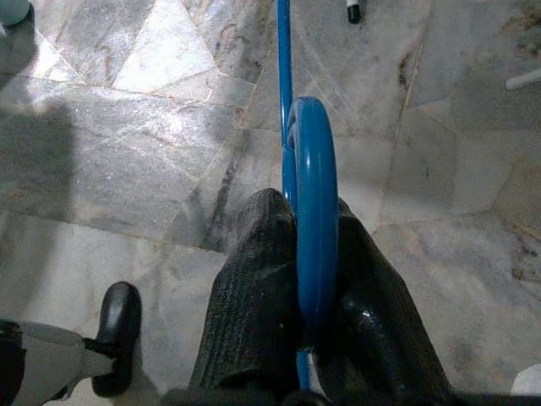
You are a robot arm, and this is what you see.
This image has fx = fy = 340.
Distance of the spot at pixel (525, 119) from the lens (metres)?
0.694 metres
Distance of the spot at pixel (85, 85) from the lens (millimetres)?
766 millimetres
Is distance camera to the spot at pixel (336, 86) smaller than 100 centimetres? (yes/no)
yes
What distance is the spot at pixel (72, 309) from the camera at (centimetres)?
64.8 centimetres
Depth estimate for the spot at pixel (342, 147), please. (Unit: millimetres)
696 millimetres
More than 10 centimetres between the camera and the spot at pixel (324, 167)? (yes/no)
no
